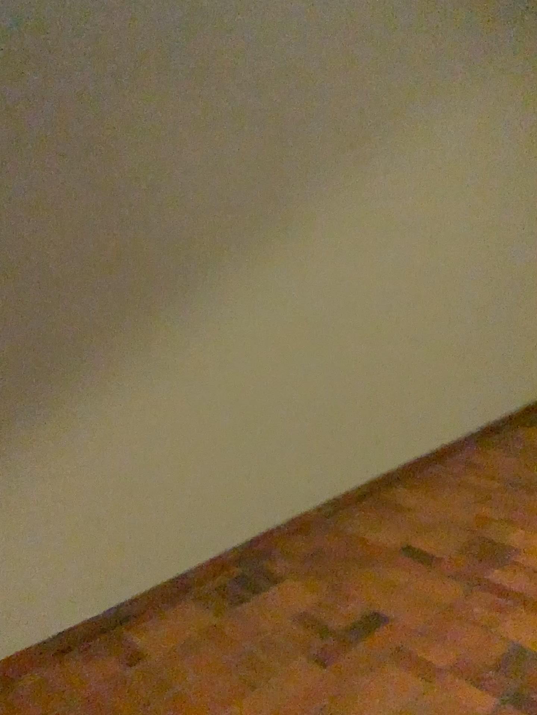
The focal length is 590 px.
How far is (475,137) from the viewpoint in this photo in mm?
3641

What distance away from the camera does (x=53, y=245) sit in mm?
2141

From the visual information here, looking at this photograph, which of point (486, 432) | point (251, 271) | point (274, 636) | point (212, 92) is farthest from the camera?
point (486, 432)

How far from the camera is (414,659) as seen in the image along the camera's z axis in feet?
7.16

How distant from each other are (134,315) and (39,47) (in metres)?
1.00

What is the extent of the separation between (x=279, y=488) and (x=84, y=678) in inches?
49.8

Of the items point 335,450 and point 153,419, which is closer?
point 153,419

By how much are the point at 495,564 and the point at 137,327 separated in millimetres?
1944

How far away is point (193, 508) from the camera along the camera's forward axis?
271 centimetres

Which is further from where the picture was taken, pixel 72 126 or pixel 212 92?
pixel 212 92

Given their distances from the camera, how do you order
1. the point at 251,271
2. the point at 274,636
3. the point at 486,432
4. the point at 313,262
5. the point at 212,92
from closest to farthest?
the point at 274,636, the point at 212,92, the point at 251,271, the point at 313,262, the point at 486,432

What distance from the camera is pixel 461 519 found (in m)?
3.15

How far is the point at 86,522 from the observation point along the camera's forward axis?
2.36 metres

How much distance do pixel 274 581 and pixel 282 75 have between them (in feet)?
7.65

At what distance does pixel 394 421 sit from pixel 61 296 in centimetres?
225

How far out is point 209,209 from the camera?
8.43 ft

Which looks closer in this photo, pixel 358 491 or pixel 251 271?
pixel 251 271

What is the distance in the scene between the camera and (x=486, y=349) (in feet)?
12.9

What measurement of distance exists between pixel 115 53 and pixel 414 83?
1901 mm

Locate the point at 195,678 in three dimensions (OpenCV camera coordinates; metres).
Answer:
(-0.26, 1.19, 2.14)

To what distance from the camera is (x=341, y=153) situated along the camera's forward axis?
3.09 metres

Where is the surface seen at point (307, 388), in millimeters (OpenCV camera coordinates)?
(211, 202, 3104)

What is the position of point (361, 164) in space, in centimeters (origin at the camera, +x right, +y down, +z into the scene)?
(51, -100, 321)
